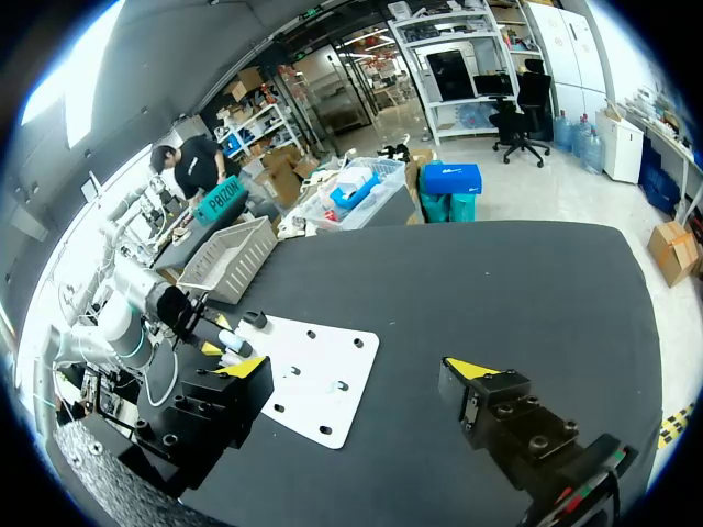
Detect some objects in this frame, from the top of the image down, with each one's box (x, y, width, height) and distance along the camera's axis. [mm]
white metal shelf: [437, 125, 61, 12], 2336 mm
cardboard box: [261, 145, 40, 23], 2746 mm
cardboard box: [294, 154, 26, 25], 2887 mm
cardboard box: [255, 155, 46, 53], 2669 mm
clear plastic bin: [294, 157, 111, 74], 715 mm
teal box: [193, 176, 52, 49], 1310 mm
gray plastic crate: [178, 217, 99, 87], 674 mm
white plate with holes: [235, 314, 144, 135], 287 mm

